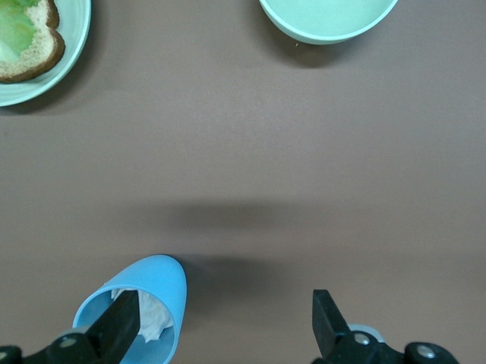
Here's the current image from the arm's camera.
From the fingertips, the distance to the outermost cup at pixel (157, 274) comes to 0.119m.
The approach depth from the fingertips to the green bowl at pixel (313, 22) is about 0.139m.
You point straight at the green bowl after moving 0.076m to the right and 0.209m up.
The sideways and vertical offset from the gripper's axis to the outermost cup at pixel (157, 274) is 0.068m to the left and 0.026m down.
